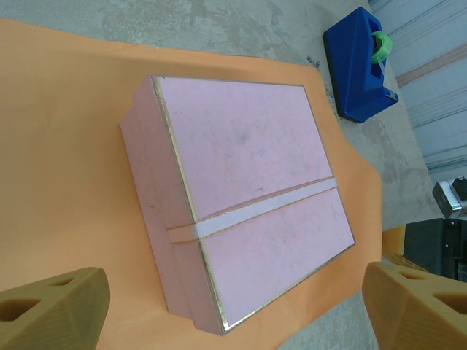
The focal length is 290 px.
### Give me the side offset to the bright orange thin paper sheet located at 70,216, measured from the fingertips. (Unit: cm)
left by 10.3cm

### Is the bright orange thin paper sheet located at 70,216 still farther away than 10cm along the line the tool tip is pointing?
no

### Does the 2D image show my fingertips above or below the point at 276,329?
above

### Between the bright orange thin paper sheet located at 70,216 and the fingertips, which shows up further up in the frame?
the bright orange thin paper sheet located at 70,216

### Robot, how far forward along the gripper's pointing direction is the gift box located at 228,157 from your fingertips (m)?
0.097m

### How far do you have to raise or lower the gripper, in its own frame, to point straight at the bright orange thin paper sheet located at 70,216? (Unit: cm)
down by 3.2cm

